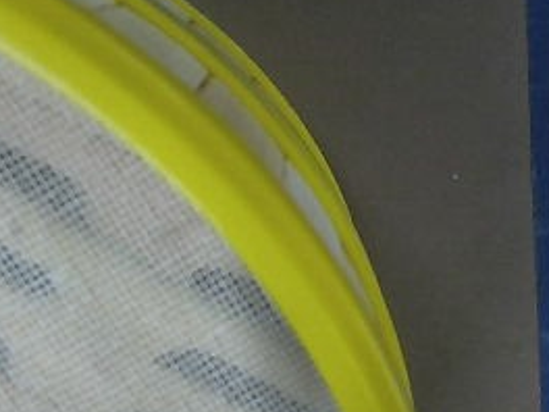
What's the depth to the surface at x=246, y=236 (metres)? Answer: That's 0.126 m.
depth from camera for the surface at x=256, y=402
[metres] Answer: Roughly 0.157 m from the viewpoint.
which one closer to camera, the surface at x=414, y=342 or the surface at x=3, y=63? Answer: I'd say the surface at x=3, y=63.
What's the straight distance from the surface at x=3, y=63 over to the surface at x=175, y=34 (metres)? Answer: Approximately 0.026 m.
